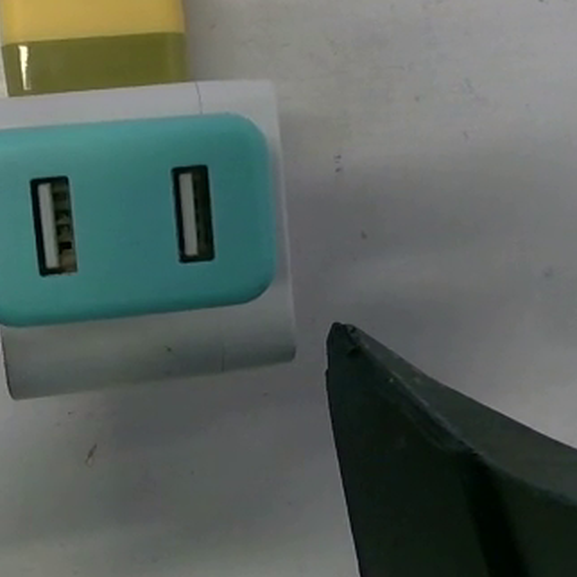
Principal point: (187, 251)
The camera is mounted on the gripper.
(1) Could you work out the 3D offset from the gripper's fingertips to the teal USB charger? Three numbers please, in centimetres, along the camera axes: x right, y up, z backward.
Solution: -0.5, 2.3, 3.9
